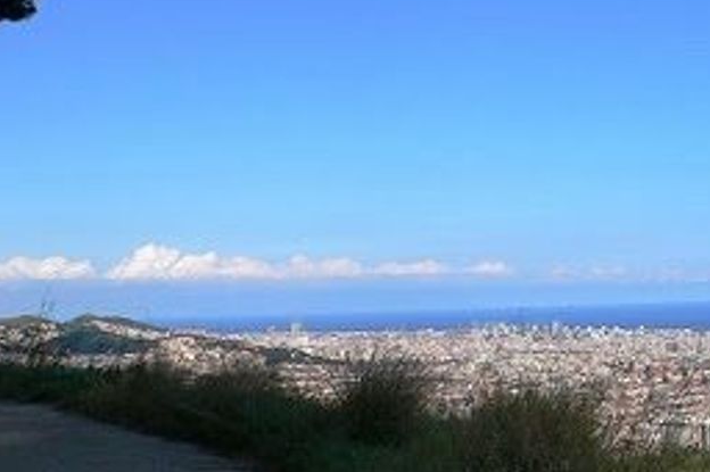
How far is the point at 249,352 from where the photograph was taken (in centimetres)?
1538

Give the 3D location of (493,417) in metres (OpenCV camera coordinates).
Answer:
(0.81, 1.07, 8.03)

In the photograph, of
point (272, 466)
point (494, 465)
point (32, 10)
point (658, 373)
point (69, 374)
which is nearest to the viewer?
point (494, 465)

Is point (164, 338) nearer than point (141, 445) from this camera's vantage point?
No

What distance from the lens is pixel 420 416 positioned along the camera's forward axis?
1151 cm

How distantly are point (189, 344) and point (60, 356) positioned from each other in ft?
6.52

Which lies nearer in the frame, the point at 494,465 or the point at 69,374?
the point at 494,465

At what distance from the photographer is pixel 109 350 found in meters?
19.5

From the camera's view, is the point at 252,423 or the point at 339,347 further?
the point at 339,347

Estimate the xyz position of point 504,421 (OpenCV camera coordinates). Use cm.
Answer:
(86, 107, 785)

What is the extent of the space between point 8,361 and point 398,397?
328 inches

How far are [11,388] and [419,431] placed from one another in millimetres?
7463

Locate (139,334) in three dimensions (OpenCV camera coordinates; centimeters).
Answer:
(-332, 153, 2164)

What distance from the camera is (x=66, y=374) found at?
17.0 metres

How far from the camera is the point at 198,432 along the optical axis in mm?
12529

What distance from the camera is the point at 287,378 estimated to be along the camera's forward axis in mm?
13784

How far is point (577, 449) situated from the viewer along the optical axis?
699 cm

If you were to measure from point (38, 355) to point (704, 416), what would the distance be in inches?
497

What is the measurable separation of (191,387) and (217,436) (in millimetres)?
1755

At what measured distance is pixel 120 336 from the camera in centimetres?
2171

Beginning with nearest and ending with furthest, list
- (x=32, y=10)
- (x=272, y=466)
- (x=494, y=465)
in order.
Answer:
(x=494, y=465) < (x=272, y=466) < (x=32, y=10)

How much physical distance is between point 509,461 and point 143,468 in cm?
436

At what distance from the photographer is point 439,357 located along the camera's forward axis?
13.1 meters
